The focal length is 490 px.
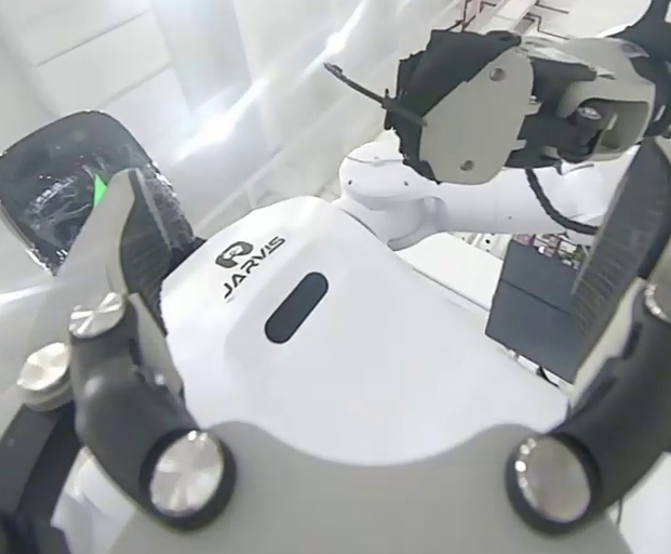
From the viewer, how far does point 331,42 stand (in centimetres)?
549.4

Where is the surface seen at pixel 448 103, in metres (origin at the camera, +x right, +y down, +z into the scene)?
(0.041, -0.063, 0.163)

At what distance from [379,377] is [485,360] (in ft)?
0.31

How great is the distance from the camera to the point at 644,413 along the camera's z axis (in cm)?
6.8

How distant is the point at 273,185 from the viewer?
6083 millimetres

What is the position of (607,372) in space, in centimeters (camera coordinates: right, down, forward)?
(4.0, 1.3, 7.3)

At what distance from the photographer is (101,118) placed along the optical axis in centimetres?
57.6

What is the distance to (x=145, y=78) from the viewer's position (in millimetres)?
4650

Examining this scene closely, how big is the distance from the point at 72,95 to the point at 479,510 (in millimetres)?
5230

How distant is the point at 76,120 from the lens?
0.56 metres

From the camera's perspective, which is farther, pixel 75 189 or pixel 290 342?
pixel 75 189

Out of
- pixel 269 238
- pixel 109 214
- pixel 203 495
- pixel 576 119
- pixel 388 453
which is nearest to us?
pixel 203 495

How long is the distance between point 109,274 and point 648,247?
0.313 feet

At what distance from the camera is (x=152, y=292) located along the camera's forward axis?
105 millimetres

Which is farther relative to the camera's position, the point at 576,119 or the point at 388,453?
the point at 388,453

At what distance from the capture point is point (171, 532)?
2.54 inches

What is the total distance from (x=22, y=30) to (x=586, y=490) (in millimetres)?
4974

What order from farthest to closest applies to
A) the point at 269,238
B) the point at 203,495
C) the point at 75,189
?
1. the point at 75,189
2. the point at 269,238
3. the point at 203,495

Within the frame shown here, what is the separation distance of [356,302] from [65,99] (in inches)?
193.76

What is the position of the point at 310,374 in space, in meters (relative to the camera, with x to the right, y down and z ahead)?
(-0.017, 0.068, 0.413)

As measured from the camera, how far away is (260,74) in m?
5.13

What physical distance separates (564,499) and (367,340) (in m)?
0.37

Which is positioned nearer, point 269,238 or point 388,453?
point 388,453
